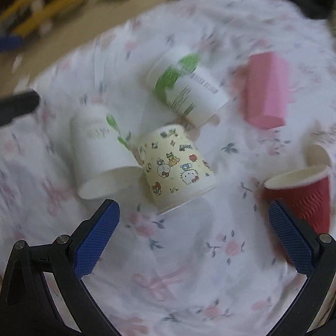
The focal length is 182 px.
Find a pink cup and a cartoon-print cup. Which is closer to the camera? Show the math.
Pink cup: pixel (267, 95), depth ~ 20.9 cm
Cartoon-print cup: pixel (177, 167), depth ~ 15.4 cm
Compare the depths: 15.4 < 20.9
Closer to the camera: cartoon-print cup
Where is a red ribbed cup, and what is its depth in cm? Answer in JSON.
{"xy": [308, 195], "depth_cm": 15.7}
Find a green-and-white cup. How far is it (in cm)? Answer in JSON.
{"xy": [190, 89], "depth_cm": 18.2}
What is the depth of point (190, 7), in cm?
26.8
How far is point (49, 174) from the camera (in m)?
0.181
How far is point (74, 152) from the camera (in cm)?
14.8
